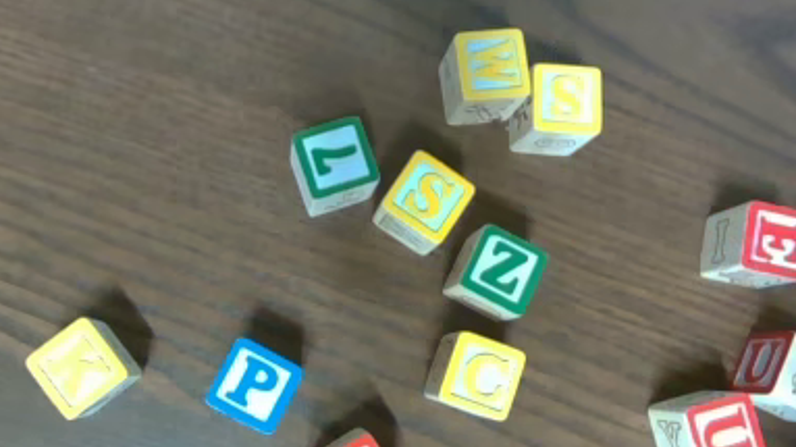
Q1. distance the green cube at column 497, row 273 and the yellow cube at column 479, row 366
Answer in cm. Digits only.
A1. 4.0

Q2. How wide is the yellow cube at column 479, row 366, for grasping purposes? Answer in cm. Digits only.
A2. 3.4

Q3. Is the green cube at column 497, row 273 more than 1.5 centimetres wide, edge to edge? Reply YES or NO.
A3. YES

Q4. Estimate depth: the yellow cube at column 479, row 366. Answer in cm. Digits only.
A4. 27.6

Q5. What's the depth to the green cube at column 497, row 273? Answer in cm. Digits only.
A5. 28.0

